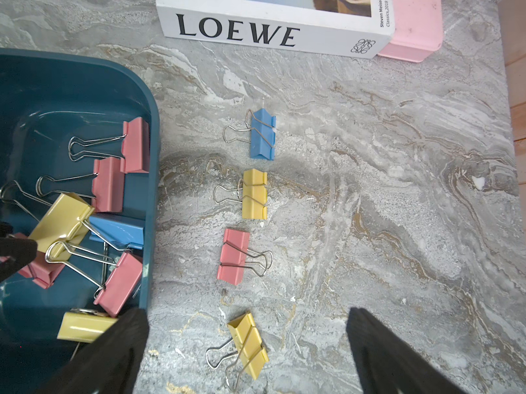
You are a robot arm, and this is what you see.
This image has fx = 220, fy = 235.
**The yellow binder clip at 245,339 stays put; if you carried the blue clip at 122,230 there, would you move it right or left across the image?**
Right

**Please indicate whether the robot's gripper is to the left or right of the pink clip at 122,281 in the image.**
Right

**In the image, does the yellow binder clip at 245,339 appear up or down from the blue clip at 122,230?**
Down

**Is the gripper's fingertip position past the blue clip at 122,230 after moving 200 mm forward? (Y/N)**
Y

